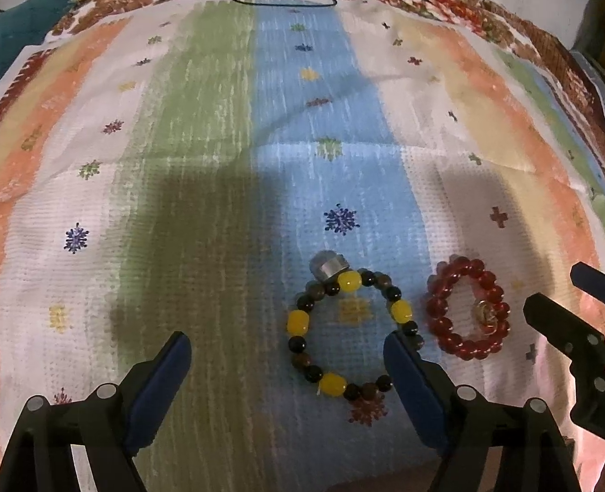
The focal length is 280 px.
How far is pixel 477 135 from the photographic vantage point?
23.6 centimetres

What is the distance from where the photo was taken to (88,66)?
0.24 metres

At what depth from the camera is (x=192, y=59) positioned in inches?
9.52

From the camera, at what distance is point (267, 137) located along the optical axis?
202mm

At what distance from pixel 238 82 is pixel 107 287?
20.8 cm

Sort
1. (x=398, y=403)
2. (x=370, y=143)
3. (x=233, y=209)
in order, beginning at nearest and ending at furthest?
1. (x=398, y=403)
2. (x=233, y=209)
3. (x=370, y=143)

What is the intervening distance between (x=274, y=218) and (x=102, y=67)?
12.74 inches

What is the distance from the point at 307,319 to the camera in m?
0.15

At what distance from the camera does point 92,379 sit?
0.12m

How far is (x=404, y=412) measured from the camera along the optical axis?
13.5 cm

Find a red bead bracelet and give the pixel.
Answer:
[468,308]

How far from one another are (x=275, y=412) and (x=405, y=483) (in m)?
0.10

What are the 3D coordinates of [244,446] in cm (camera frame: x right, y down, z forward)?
(-2.9, 10.3, 11.6)

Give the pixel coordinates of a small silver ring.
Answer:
(328, 265)

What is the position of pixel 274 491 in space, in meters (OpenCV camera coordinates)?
(-0.013, 0.129, 0.106)

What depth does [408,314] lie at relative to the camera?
15.7cm

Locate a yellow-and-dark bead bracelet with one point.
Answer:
[349, 328]

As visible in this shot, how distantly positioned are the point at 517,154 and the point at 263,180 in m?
0.28

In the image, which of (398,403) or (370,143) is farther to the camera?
(370,143)

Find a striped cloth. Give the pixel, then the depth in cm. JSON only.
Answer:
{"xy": [200, 166], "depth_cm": 18.6}

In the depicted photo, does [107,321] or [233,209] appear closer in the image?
[107,321]
